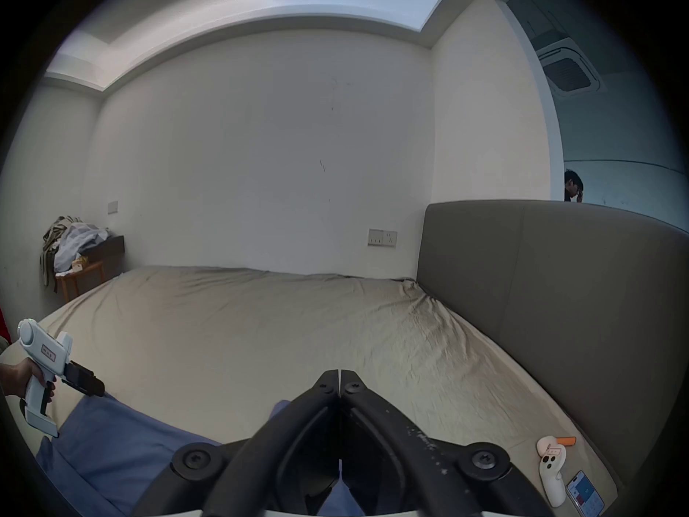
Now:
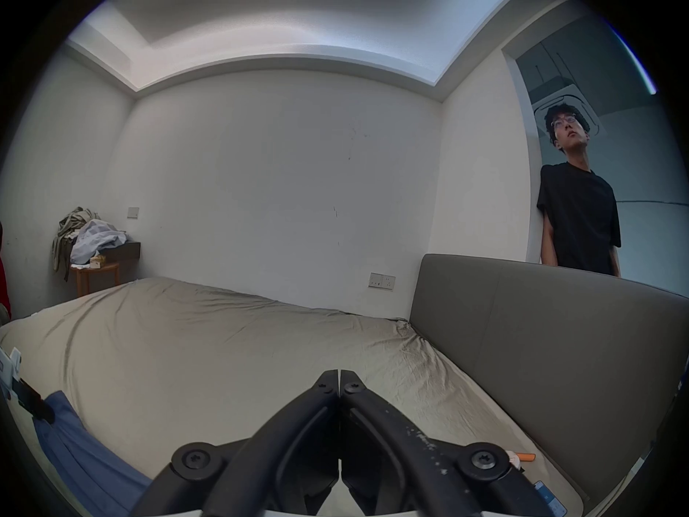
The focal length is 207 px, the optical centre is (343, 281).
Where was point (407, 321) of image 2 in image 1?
[414, 280]
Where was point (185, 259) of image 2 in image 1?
[168, 242]
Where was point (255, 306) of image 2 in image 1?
[242, 280]
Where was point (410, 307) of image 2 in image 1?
[416, 264]
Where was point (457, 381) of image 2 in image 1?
[480, 347]
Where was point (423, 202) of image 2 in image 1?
[421, 148]
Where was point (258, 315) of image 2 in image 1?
[244, 289]
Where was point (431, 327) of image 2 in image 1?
[443, 285]
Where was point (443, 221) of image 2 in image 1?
[445, 166]
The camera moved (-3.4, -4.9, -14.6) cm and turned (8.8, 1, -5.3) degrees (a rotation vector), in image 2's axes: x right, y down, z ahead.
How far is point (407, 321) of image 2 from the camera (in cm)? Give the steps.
In image 1: (414, 280)
Lens distortion: small
Without the rotation = (414, 280) rotated by (-8.8, -1, 5.3) degrees = (409, 318)
Shift in y = 318 − 321 = -3 px, too small to triangulate
Depth by eye ≈ 141.0 cm
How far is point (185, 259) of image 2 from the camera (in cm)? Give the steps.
In image 1: (168, 242)
Lens distortion: too large to triangulate
Depth by eye ≈ 123.7 cm
